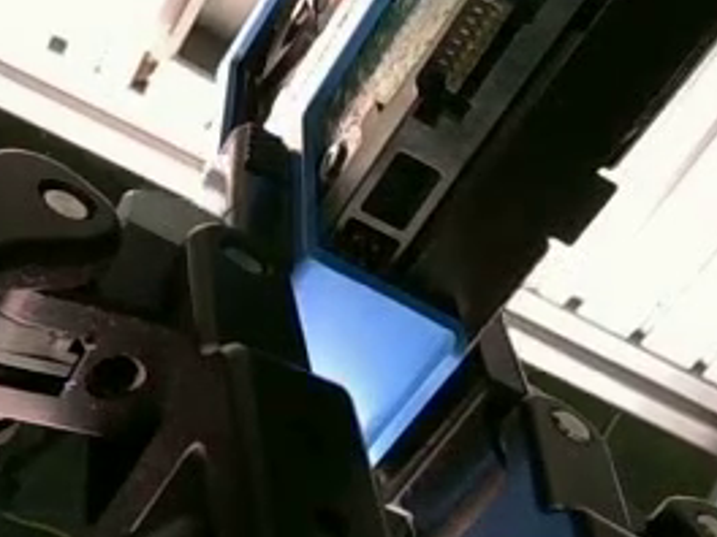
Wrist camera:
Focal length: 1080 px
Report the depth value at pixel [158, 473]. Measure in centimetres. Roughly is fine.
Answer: 10 cm from the camera.
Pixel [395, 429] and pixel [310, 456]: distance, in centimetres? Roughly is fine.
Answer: 5 cm
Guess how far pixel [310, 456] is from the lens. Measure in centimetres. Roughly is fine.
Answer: That's 9 cm.
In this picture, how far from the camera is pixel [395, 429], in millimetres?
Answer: About 140 mm.
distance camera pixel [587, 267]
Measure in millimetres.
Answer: That's 543 mm.
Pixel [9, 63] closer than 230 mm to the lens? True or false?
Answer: false
